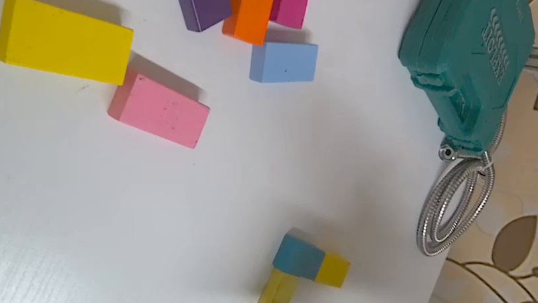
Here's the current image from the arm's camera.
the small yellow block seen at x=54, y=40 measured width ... 2.8 cm.
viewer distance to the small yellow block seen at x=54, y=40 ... 21.5 cm.
